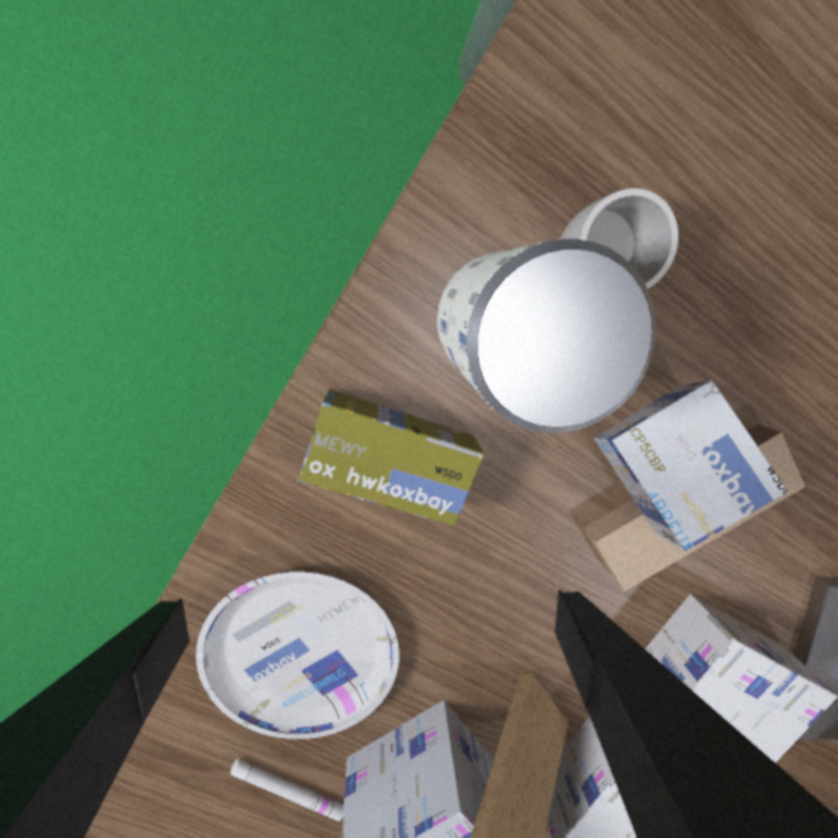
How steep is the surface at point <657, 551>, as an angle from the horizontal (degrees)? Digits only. 0
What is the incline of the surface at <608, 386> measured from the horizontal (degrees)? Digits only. 0
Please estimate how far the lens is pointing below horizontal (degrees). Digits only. 74
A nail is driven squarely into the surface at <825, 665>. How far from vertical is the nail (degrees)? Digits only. 0
